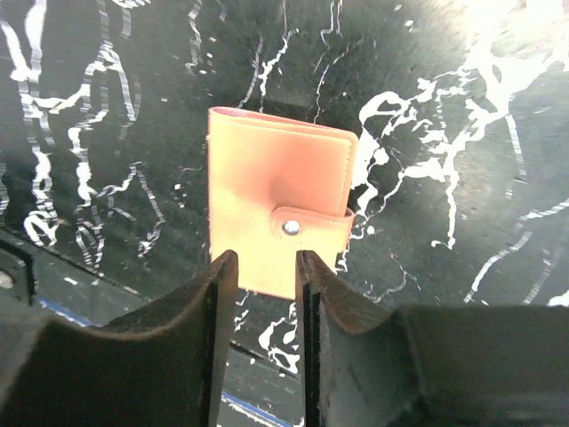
* **the closed card holder near column 277, row 213 span across:** 77 mm
